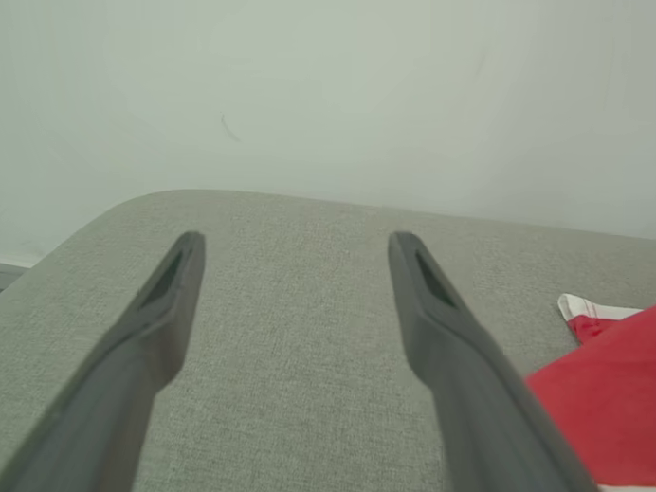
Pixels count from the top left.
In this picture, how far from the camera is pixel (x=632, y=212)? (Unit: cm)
57.5 centimetres
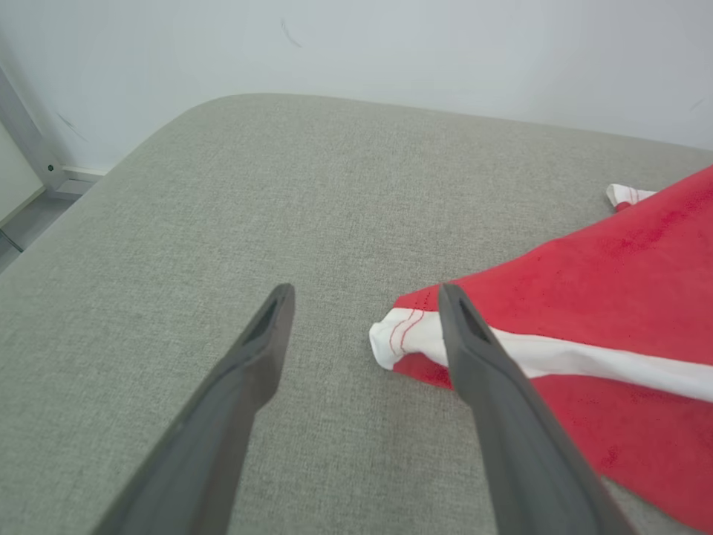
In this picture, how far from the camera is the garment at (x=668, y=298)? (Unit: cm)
15.6 centimetres
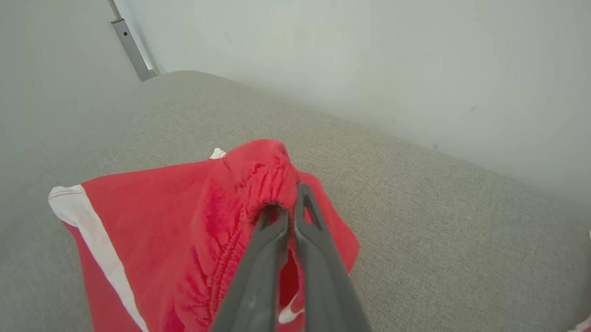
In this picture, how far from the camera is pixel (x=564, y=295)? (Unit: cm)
18.7 centimetres
